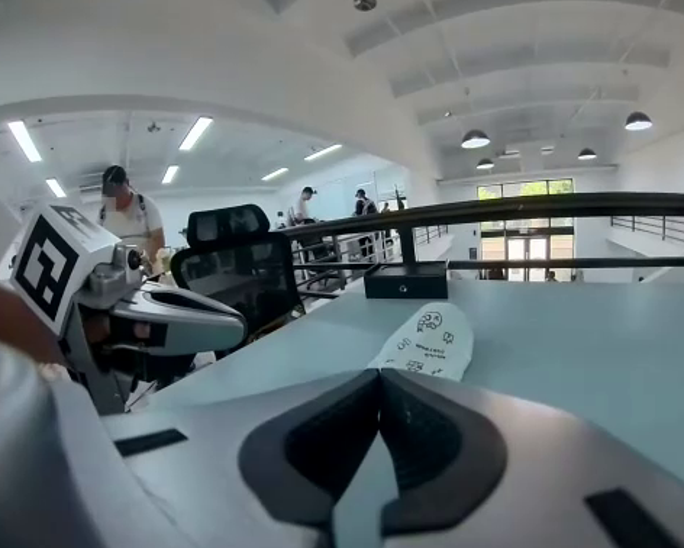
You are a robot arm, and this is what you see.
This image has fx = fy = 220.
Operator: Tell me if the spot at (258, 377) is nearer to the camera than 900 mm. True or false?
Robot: True
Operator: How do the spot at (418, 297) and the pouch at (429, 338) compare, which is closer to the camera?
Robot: The pouch at (429, 338)
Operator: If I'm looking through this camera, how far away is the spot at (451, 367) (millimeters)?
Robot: 282 mm
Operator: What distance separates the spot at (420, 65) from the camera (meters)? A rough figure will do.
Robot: 2.67 m
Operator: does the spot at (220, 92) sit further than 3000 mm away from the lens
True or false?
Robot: False
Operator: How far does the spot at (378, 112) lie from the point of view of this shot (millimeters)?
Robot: 3276 mm
